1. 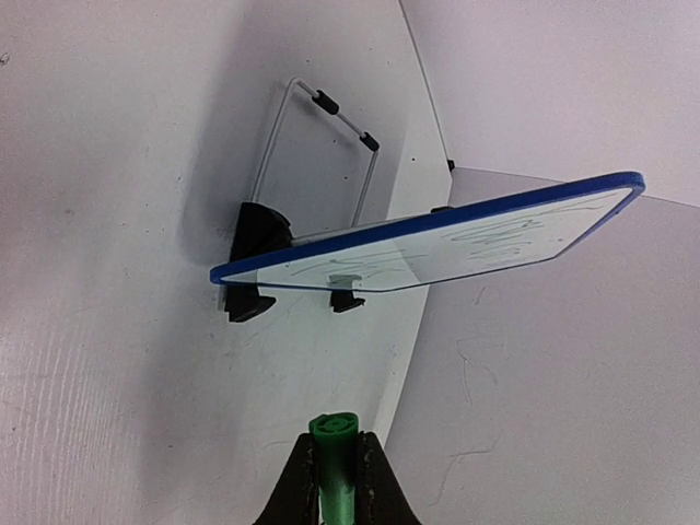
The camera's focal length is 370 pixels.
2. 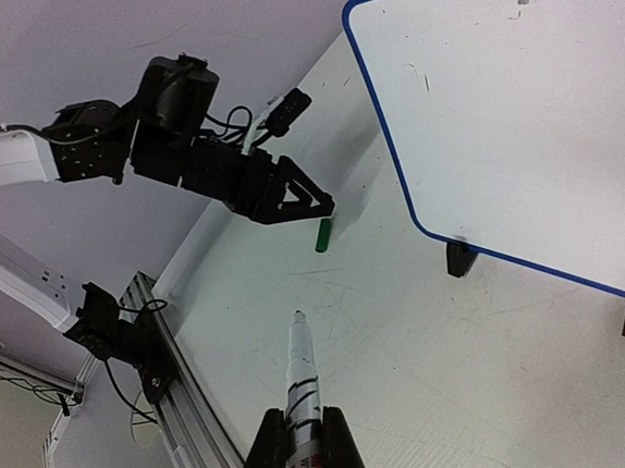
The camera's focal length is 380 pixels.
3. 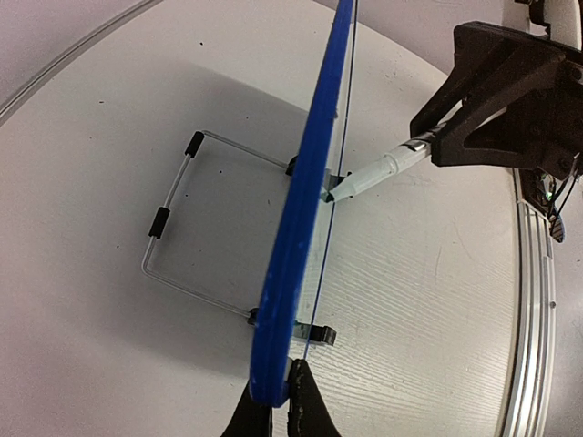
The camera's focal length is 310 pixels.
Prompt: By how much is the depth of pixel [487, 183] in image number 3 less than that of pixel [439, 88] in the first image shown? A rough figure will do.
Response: 8 inches

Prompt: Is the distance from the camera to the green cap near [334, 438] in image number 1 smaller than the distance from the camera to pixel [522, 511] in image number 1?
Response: yes

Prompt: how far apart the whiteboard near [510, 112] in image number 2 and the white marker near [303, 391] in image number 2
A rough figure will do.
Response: 7 inches

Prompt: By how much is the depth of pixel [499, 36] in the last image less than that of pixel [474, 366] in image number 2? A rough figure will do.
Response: 6 inches

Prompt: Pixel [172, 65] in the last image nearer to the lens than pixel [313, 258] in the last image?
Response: no

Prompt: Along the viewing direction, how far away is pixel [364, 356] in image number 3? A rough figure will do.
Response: 10 inches

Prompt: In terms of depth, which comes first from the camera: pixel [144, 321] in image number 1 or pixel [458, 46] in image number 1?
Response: pixel [144, 321] in image number 1

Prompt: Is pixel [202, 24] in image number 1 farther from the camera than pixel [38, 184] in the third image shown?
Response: no

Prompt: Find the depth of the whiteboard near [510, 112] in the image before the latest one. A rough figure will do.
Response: 7 inches

